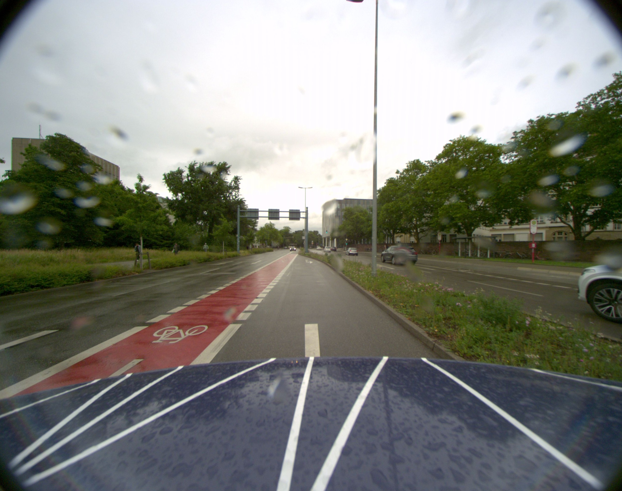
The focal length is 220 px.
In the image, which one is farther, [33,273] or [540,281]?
[540,281]

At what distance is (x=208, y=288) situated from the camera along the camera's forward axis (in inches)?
357

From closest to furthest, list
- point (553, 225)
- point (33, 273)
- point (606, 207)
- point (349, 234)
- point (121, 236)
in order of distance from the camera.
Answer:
point (33, 273) → point (606, 207) → point (121, 236) → point (553, 225) → point (349, 234)

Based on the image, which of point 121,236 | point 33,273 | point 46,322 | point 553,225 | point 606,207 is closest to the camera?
point 46,322

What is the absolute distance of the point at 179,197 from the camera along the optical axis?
38.0 meters

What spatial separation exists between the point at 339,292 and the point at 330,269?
750cm

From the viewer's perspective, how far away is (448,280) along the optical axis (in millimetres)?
10644

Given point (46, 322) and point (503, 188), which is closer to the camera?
point (46, 322)

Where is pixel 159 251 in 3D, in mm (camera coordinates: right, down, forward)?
(-19309, 508, 27697)

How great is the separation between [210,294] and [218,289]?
993mm

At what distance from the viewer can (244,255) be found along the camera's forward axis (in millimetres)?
33490

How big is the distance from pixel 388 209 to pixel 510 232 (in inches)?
1413

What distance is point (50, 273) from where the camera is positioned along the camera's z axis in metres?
8.51

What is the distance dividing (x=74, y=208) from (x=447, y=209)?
40.2 metres

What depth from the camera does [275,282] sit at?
10.2m

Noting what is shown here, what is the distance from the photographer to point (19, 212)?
59.9ft

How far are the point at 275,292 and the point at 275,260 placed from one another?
17.9 meters

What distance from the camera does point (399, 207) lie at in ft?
131

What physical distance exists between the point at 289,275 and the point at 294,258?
1475 centimetres

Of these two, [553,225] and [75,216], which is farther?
[553,225]

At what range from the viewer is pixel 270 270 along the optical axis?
1541cm

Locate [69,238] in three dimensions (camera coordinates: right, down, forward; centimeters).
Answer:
(-2164, -83, 1947)

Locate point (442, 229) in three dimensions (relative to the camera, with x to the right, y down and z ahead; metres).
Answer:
(23.60, -3.35, 39.63)
